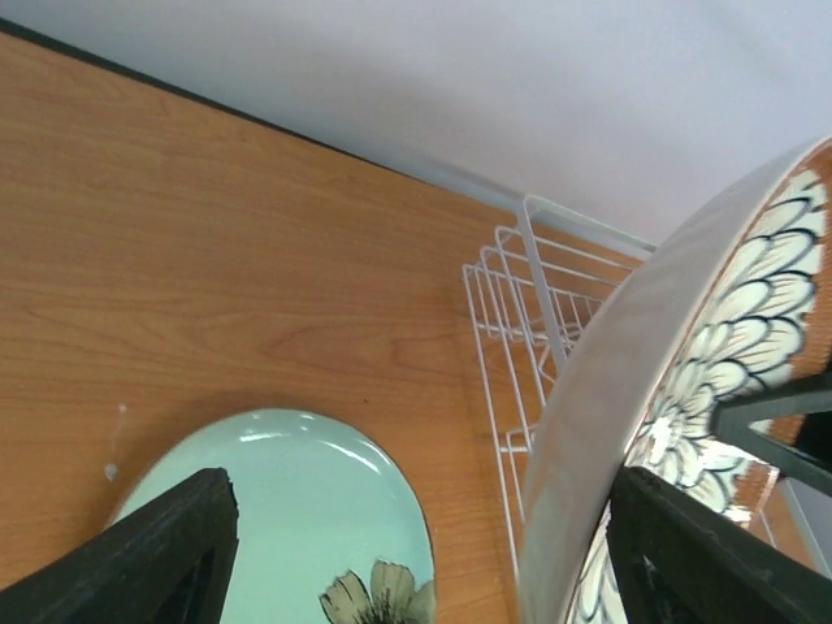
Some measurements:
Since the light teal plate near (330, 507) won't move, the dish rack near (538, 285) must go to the left in the image to meet it.
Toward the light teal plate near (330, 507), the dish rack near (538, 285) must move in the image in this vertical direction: down.
